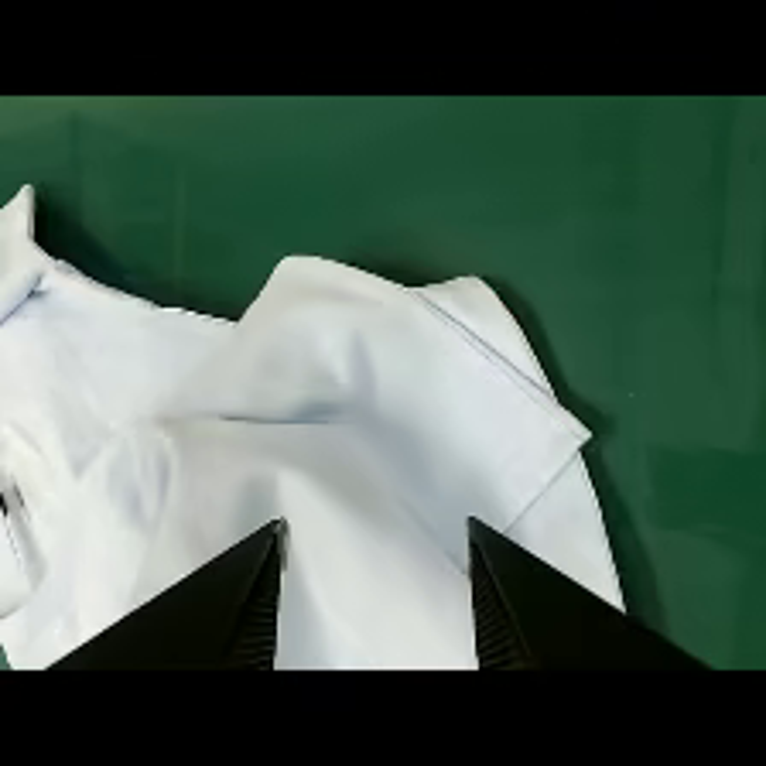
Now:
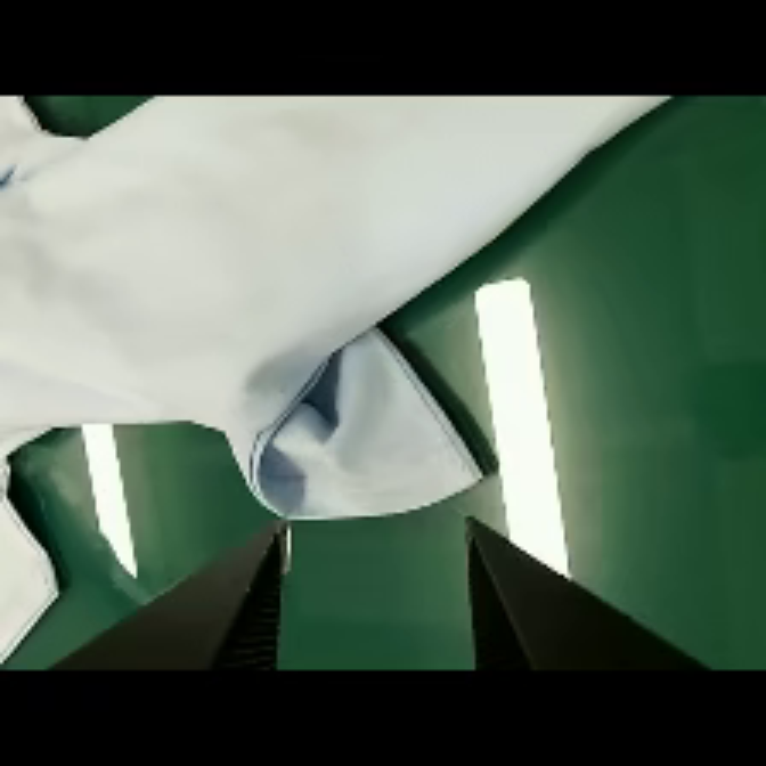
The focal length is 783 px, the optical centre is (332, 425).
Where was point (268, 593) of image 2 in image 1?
on the gripper
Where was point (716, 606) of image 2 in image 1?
out of view
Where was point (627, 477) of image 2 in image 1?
out of view
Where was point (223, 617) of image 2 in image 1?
on the gripper
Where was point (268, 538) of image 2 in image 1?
on the gripper
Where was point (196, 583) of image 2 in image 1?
on the gripper
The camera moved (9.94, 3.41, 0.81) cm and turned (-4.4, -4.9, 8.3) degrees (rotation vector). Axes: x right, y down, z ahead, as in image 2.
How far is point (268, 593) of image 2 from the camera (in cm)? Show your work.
In image 1: it moves with the camera, so can't triangulate
Estimated depth ≈ 14.2 cm
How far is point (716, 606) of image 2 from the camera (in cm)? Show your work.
In image 1: out of view, so can't triangulate
Estimated depth ≈ 28.5 cm
